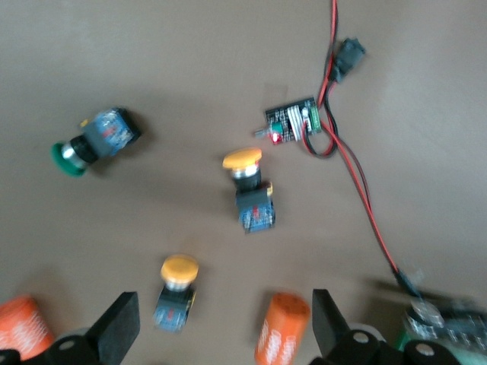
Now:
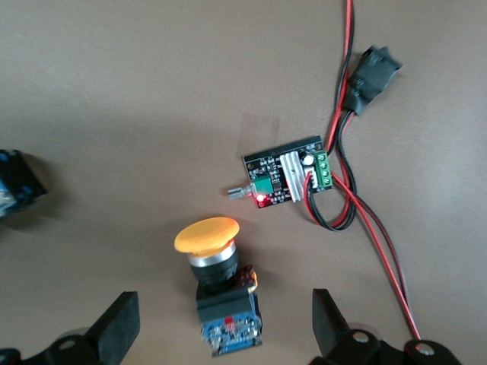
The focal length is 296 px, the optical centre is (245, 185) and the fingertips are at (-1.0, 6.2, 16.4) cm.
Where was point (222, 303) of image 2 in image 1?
[251, 198]
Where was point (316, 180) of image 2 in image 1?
[310, 126]
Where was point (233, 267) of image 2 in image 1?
[258, 179]
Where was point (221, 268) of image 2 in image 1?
[250, 179]
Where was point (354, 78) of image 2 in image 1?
[336, 59]
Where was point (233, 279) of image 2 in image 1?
[258, 186]
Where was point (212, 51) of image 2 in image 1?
[244, 41]
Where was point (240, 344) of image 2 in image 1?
[261, 226]
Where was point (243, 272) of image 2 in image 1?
[264, 184]
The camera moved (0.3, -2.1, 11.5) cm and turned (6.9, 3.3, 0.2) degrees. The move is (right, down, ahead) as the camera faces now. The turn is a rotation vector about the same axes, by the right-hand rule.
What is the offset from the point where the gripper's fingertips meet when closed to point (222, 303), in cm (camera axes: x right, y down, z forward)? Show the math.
Same point in image 1: (251, 198)
Lens distortion: small
Without the rotation = (251, 198) rotated by (-6.9, -3.3, -0.2) degrees = (234, 234)
Parallax in y = 234 − 303 = -69 px
Pixels from centre = 234 − 185 = 49 px
Depth = (focal length × move down − pixels from centre × move ahead) ÷ parallax = (296 × (-2.1) − 49 × 11.5) ÷ (-69) = (-621.6 − 563.5) ÷ (-69) = -1185.1 ÷ (-69) = 17.2 cm
Right of the camera = (x − centre x) × depth ÷ focal length = (222 − 245) × 17.2 ÷ 296 = -1.3 cm
Down from the camera = (y − centre y) × depth ÷ focal length = (303 − 185) × 17.2 ÷ 296 = 6.9 cm
From the fingertips = (right, down, depth) − fingertips = (-1.3, 6.9, 17.2) − (-1.0, 6.2, 16.4) = (-0.3, 0.7, 0.8) cm
Would closing now pinch that exact spot? maybe
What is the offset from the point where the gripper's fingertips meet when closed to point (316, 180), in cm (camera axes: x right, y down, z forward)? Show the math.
Same point in image 1: (310, 126)
Lens distortion: small
Without the rotation = (310, 126) rotated by (-6.9, -3.3, -0.2) degrees = (291, 163)
Parallax in x = 291 − 316 = -25 px
Pixels from centre = 291 − 245 = 46 px
Depth = (focal length × move right − pixels from centre × move ahead) ÷ parallax = (296 × 0.3 − 46 × 11.5) ÷ (-25) = (88.8 − 529) ÷ (-25) = -440.2 ÷ (-25) = 17.6 cm
Right of the camera = (x − centre x) × depth ÷ focal length = (316 − 245) × 17.6 ÷ 296 = 4.2 cm
Down from the camera = (y − centre y) × depth ÷ focal length = (180 − 185) × 17.6 ÷ 296 = -0.3 cm
From the fingertips = (right, down, depth) − fingertips = (4.2, -0.3, 17.6) − (-1.0, 6.2, 16.4) = (5.2, -6.5, 1.2) cm
Would closing now pinch that exact spot? no
